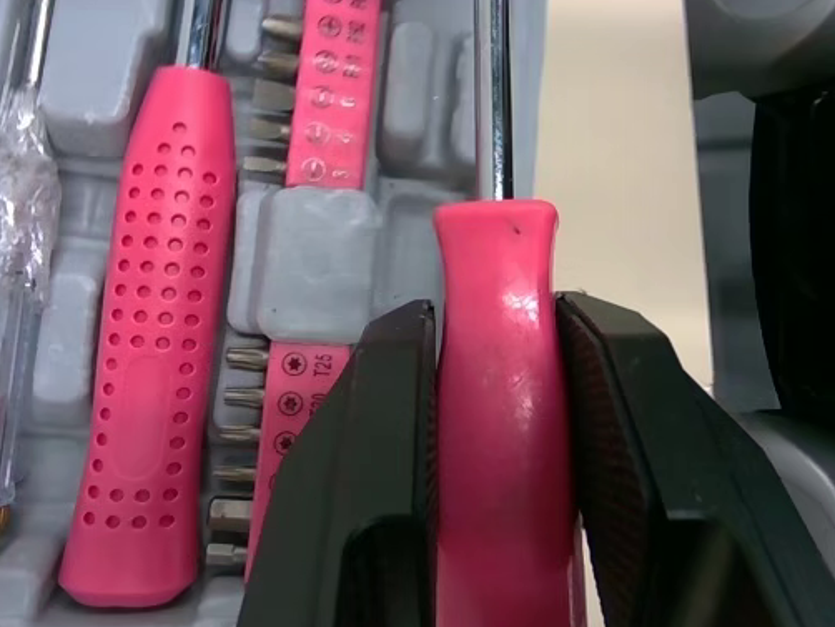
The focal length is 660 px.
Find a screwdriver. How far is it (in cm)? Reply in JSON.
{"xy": [493, 265], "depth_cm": 8.7}
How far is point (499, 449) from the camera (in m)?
0.082
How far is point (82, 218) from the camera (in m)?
0.130
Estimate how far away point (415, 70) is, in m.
0.141
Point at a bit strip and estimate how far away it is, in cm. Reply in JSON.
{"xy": [321, 95], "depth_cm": 13.5}
